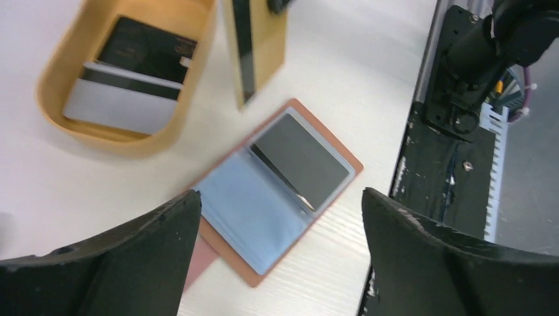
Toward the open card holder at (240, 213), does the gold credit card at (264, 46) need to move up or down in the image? down
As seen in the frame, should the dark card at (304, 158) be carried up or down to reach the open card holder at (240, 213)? down
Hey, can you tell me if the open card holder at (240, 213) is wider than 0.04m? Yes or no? yes
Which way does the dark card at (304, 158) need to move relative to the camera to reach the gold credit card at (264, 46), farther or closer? closer
